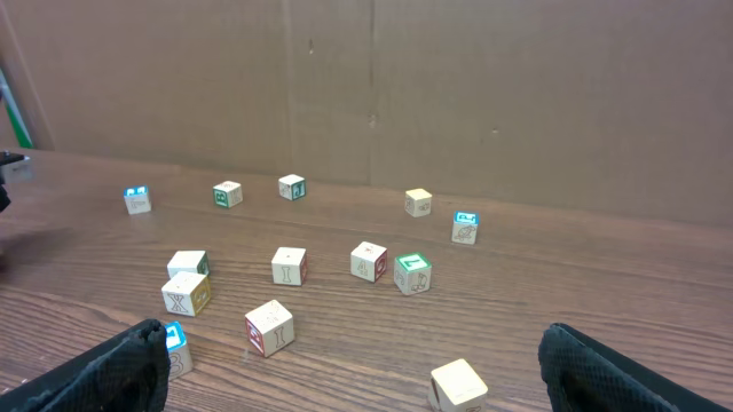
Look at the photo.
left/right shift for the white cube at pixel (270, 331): Left by 3.1 in
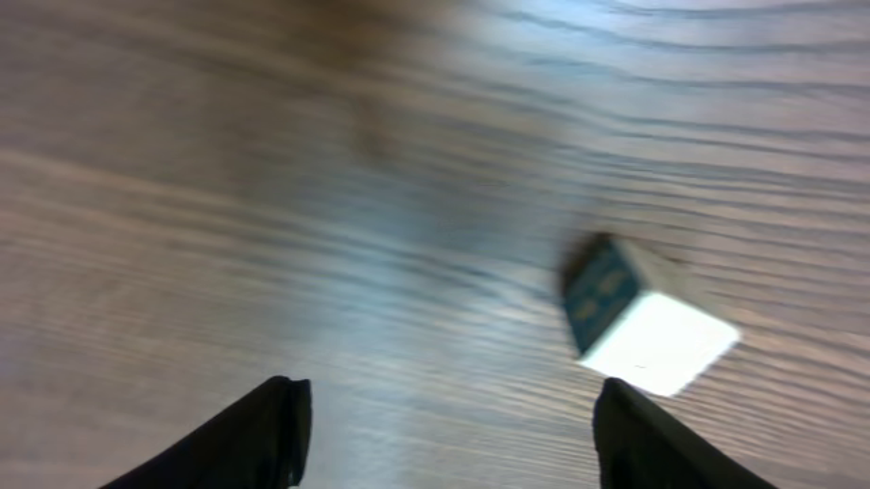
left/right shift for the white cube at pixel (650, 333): Right by 2.2 in
